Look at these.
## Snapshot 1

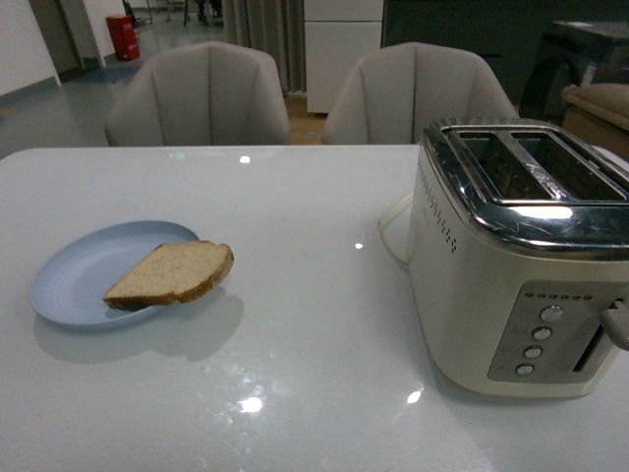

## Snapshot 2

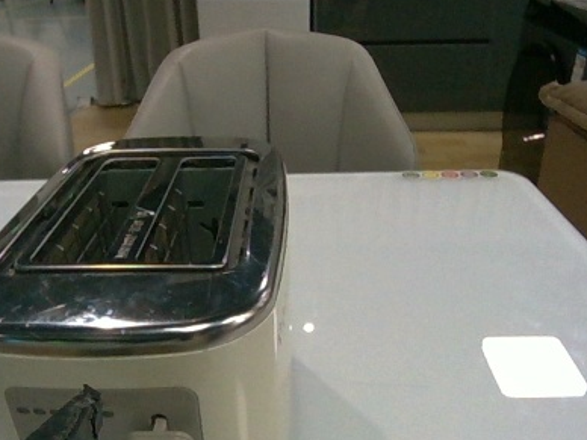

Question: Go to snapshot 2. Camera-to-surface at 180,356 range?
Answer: about 24.0cm

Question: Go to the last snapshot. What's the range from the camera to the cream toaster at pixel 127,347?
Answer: about 23.7cm

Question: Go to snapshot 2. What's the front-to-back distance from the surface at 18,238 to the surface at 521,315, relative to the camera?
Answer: about 26.6cm

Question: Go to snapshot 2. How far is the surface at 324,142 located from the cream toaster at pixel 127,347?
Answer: about 82.3cm

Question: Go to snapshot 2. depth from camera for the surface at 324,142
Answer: about 103.1cm

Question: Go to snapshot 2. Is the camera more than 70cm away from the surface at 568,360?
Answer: no

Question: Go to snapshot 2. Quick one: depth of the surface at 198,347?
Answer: about 24.2cm

